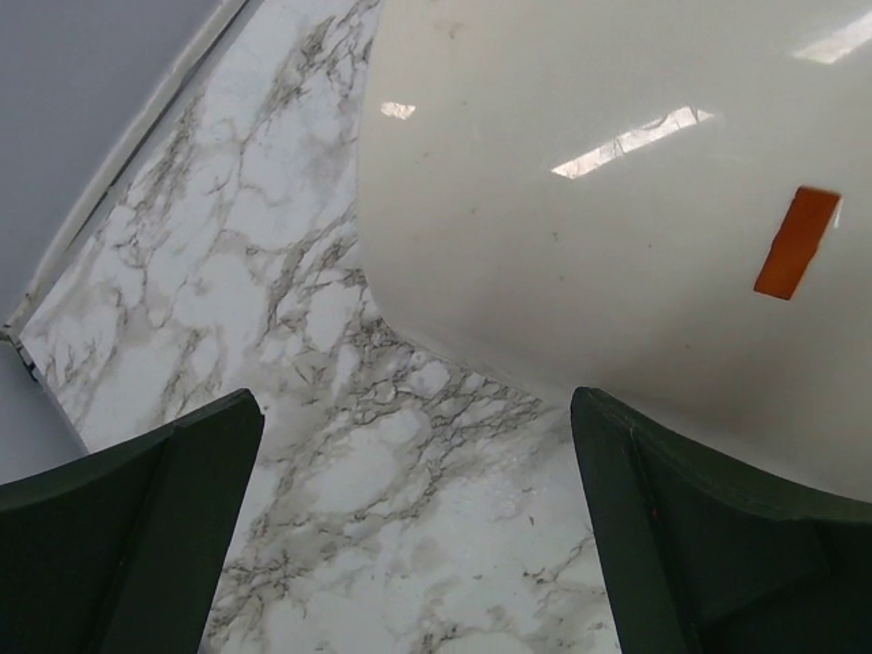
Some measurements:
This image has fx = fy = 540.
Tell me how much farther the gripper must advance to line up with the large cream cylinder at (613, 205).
17 millimeters
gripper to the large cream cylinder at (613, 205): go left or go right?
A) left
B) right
B) right
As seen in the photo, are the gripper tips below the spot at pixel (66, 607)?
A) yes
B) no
B) no
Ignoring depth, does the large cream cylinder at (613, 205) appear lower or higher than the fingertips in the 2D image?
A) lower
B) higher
B) higher
